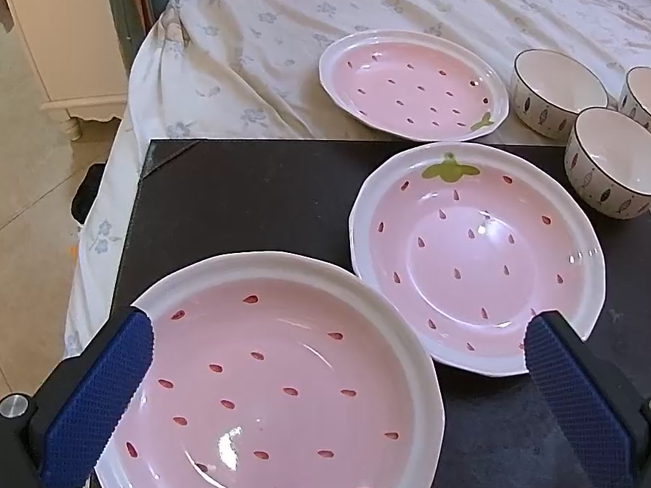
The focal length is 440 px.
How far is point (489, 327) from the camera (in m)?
0.28
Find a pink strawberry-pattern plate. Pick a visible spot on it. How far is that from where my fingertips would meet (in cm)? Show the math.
Where the fingertips would meet: at (337, 301), depth: about 13.1 cm
Pink strawberry-pattern plate: at (407, 83), depth: about 47.4 cm
Forward = object depth - fingertip depth = 47.4 - 13.1 = 34.3 cm
Right of the fingertips: about 7.7 cm
Down from the fingertips: about -14.9 cm
Distance = sqrt(forward^2 + right^2 + down^2) = sqrt(34.3^2 + 7.7^2 + (-14.9)^2) = 38.2 cm
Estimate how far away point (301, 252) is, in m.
0.32
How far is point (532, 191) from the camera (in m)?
0.35
